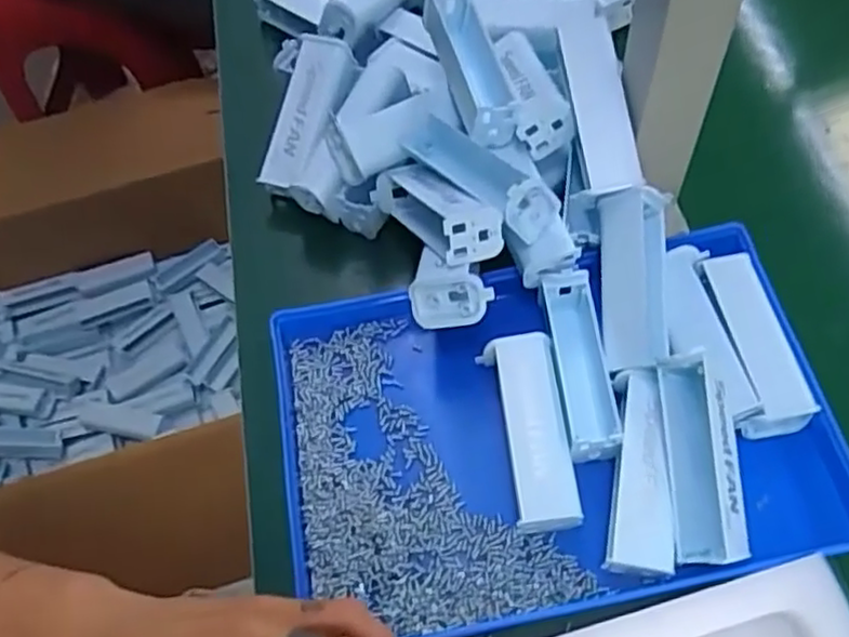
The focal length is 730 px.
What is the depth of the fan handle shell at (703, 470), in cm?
35.2
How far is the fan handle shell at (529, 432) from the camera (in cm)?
38.2
